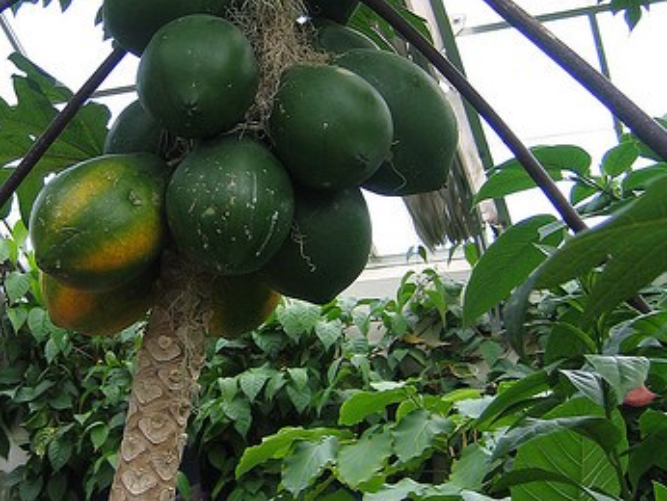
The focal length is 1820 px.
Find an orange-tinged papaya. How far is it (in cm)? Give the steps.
Position in the image: (101, 220)
Edge pixels: (43, 270), (164, 162)
Size in the image = sqrt((164 - 43)^2 + (270 - 162)^2) = 162 px
True size: about 18.2 cm
Distance from the camera = focal length * true size / size in the image = 1820 * 18.2 / 162 = 204.5 cm
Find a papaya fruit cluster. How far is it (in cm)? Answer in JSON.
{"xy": [234, 112], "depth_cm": 205.6}
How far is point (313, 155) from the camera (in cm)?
202.3
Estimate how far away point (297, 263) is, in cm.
205.3
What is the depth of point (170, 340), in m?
2.018
